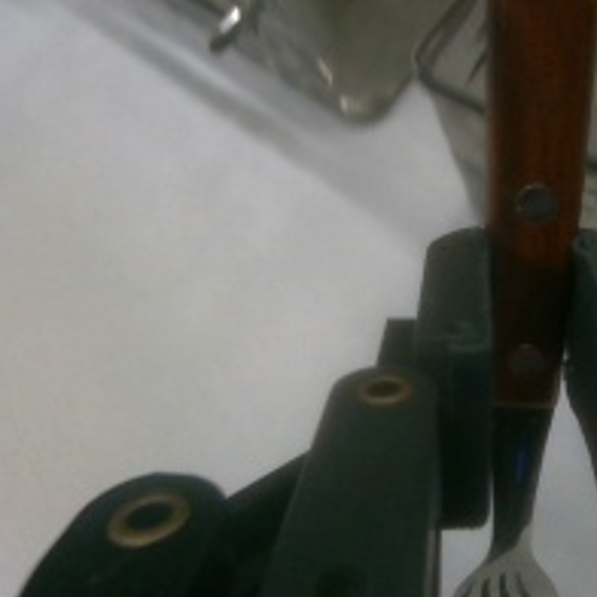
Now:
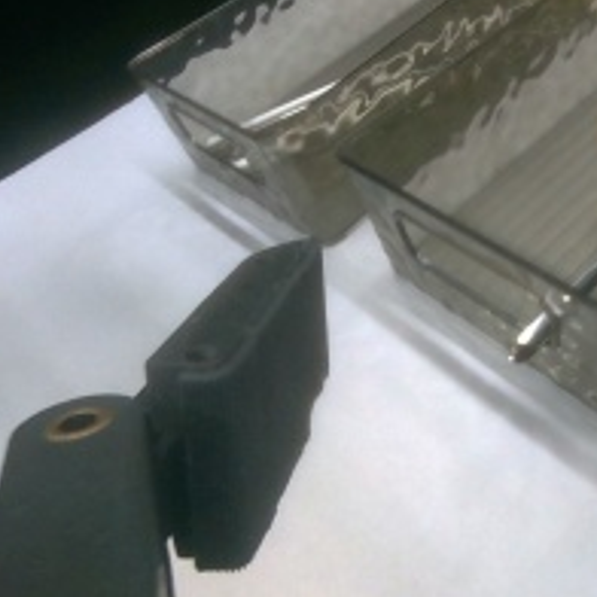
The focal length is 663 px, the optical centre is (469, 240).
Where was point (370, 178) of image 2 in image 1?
out of view
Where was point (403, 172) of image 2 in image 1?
out of view
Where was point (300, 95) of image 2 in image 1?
out of view
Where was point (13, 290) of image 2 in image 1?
out of view
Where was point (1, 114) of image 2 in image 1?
out of view
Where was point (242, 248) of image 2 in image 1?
out of view
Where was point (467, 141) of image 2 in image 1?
out of view
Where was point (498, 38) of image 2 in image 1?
out of view
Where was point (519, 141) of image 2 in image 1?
out of view
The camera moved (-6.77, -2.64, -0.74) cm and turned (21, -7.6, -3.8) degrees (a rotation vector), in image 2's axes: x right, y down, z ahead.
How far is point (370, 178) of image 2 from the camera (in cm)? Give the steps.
Same point in image 1: out of view, so can't triangulate
Estimated depth ≈ 26.0 cm
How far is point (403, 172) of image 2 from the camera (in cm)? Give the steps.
Same point in image 1: out of view, so can't triangulate
Estimated depth ≈ 30.9 cm
